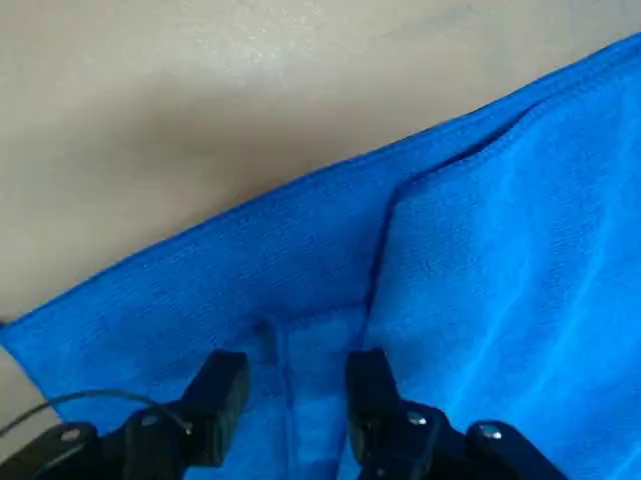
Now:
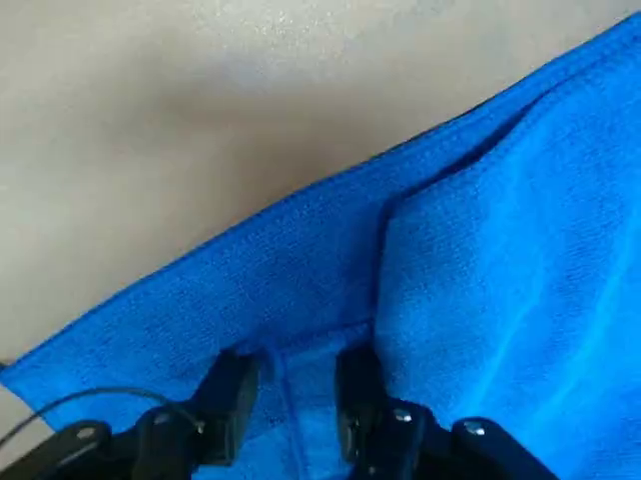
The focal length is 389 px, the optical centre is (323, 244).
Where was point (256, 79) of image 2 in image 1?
[288, 62]
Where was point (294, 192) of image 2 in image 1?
[312, 170]
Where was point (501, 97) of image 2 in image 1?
[501, 101]
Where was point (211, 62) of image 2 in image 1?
[249, 41]
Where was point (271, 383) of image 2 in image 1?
[270, 358]
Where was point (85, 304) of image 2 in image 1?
[96, 264]
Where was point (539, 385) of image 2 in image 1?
[519, 376]
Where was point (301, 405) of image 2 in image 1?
[297, 382]
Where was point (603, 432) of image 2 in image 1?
[573, 428]
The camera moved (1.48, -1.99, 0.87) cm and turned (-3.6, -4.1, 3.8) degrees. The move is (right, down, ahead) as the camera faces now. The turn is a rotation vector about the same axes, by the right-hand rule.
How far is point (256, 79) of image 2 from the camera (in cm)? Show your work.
Match in image 1: (288, 62)
Lens distortion: small
Without the rotation = (288, 62) rotated by (3.6, 4.1, -3.8) degrees = (302, 34)
Shift in x = 302 - 256 = 46 px
Pixels from centre = 302 - 323 = -21 px
Depth = (focal length · move right - pixels from centre · move ahead) / shift = (389 · 1.48 - (-21) · 0.87) / 46 = (575.72 - (-18.27)) / 46 = 593.99 / 46 = 12.9 cm
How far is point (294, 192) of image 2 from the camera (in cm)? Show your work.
Match in image 1: (312, 170)
Lens distortion: small
Without the rotation = (312, 170) rotated by (3.6, 4.1, -3.8) degrees = (334, 144)
Shift in y = 144 - 192 = -48 px
Pixels from centre = 144 - 244 = -100 px
Depth = (focal length · move down - pixels from centre · move ahead) / shift = (389 · (-1.99) - (-100) · 0.87) / (-48) = (-774.11 - (-87)) / (-48) = -687.11 / (-48) = 14.3 cm
